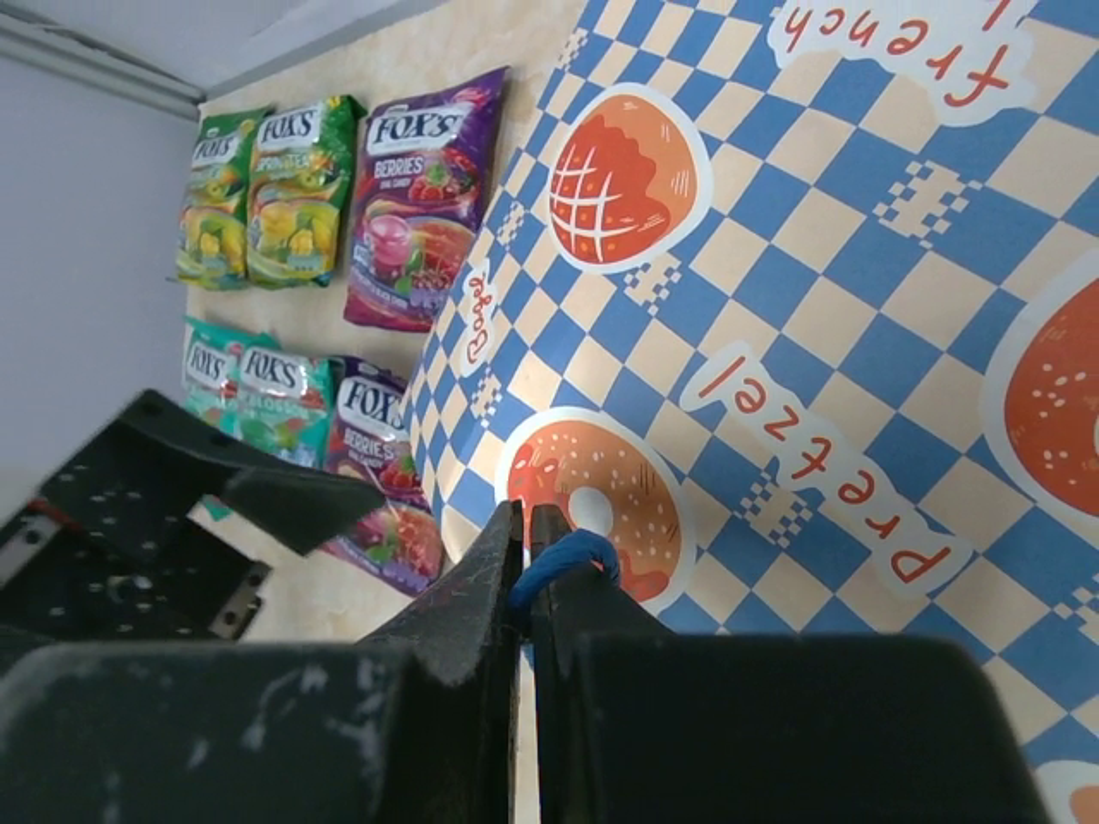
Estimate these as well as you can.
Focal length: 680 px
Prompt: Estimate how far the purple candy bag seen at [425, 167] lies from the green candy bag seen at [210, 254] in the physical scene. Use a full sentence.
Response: A straight line from the green candy bag seen at [210, 254] to the purple candy bag seen at [425, 167] would be 29.4 centimeters long.

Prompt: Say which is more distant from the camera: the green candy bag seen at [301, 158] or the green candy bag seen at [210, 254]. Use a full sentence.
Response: Out of the green candy bag seen at [301, 158] and the green candy bag seen at [210, 254], the one further from the camera is the green candy bag seen at [210, 254].

